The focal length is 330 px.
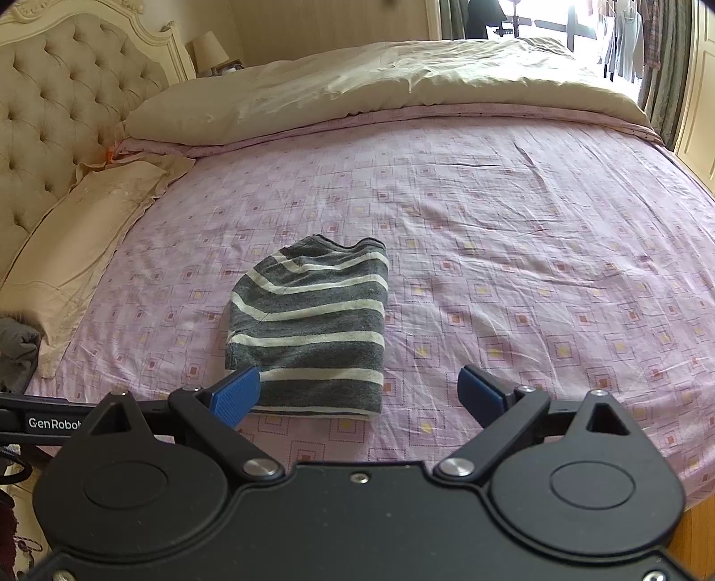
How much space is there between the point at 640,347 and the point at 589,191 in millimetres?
342

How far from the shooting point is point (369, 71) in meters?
0.852

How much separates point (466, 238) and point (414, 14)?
1.927m

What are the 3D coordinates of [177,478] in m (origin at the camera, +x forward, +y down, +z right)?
(0.048, 0.035, -0.034)

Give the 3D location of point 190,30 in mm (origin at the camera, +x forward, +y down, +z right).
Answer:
(1246, -1450, -955)

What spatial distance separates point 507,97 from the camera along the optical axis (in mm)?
735

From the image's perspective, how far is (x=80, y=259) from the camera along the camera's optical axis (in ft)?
1.845

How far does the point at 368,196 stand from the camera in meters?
0.568

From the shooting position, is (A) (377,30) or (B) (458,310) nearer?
(B) (458,310)

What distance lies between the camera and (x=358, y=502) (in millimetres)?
49

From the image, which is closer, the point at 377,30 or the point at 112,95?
the point at 112,95

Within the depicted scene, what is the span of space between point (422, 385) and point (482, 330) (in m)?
0.094

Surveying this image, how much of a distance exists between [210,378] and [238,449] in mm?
356

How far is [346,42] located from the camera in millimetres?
1703

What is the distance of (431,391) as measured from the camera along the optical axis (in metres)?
0.331

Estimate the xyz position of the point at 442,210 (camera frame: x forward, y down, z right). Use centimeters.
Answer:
(51.1, -12.8, 12.6)

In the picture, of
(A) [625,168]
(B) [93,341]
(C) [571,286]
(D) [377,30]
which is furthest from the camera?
(D) [377,30]

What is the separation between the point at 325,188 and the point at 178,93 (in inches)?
30.49

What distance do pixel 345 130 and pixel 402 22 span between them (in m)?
1.480

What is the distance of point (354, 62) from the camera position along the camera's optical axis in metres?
0.977

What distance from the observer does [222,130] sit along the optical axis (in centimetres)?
82.0

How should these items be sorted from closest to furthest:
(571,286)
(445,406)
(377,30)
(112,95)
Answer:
(445,406) < (571,286) < (112,95) < (377,30)

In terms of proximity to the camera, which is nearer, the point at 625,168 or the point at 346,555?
the point at 346,555
